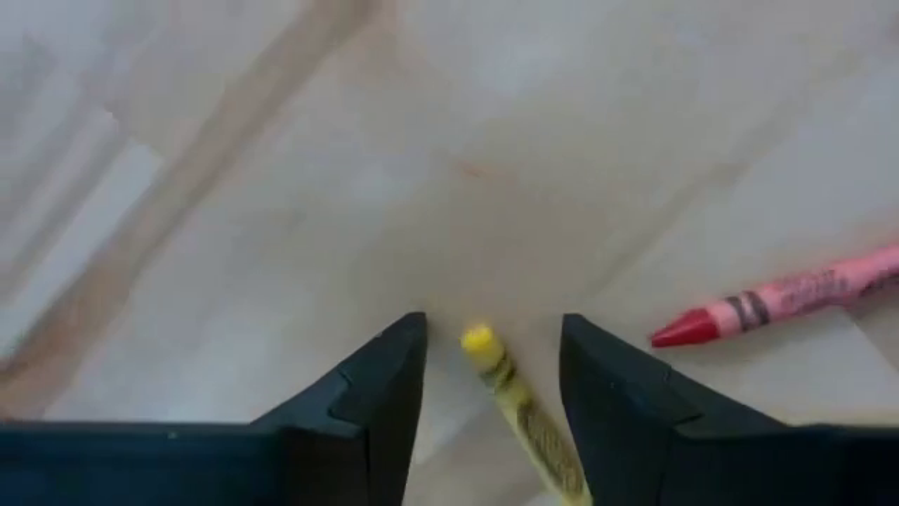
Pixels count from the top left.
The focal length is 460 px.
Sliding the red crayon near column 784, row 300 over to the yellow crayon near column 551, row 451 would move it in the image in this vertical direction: down.
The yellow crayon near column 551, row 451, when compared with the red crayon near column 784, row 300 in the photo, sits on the left.
